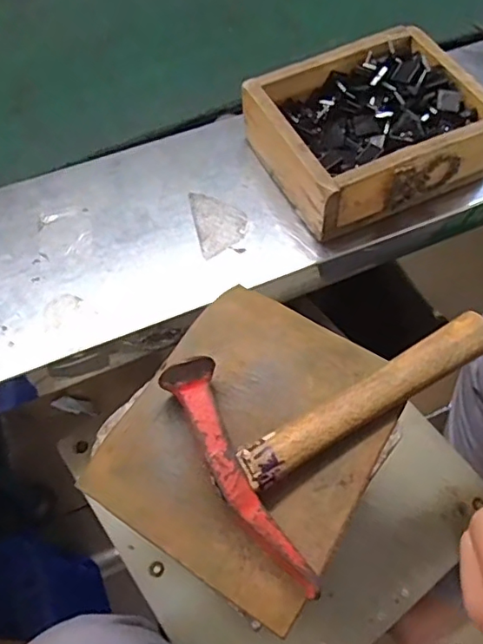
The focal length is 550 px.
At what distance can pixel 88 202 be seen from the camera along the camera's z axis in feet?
1.619

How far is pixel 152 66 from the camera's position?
65.6 cm

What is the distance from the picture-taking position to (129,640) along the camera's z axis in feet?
1.228

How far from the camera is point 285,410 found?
351 mm

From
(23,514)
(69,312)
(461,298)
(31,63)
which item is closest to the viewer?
(69,312)

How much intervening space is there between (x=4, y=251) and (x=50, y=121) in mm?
210

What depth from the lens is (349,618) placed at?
1.396 ft

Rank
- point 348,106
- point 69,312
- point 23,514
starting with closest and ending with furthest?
point 69,312 < point 348,106 < point 23,514

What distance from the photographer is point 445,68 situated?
0.478 meters

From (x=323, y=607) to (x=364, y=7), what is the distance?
0.622 m

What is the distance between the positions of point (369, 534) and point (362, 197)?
0.909 feet

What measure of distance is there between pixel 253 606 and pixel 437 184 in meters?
0.356

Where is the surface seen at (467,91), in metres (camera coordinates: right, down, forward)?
(0.193, -0.196, 0.462)

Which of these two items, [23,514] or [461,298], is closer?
[23,514]

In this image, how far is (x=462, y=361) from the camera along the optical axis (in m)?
0.356

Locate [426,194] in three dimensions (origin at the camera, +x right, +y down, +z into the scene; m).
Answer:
(0.159, -0.110, 0.469)

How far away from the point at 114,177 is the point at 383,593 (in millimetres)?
425

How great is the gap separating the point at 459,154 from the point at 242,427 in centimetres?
28.9

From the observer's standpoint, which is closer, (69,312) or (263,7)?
(69,312)

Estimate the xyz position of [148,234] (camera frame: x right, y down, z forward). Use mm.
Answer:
(-79, -75, 472)

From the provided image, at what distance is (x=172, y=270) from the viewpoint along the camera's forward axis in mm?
453

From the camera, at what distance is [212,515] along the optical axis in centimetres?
32.0

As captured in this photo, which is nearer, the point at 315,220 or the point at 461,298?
the point at 315,220
